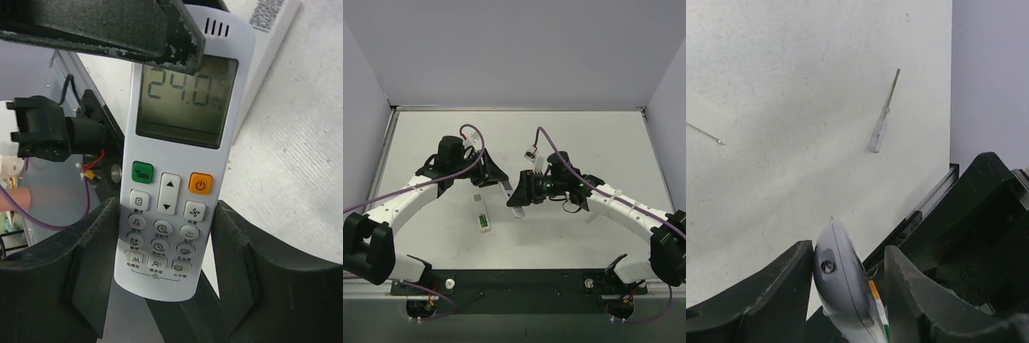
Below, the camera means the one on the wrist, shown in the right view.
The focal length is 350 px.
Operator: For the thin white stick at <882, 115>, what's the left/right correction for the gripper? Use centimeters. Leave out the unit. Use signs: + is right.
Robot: +3.3
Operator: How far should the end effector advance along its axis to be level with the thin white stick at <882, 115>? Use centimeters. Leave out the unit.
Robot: 33.3
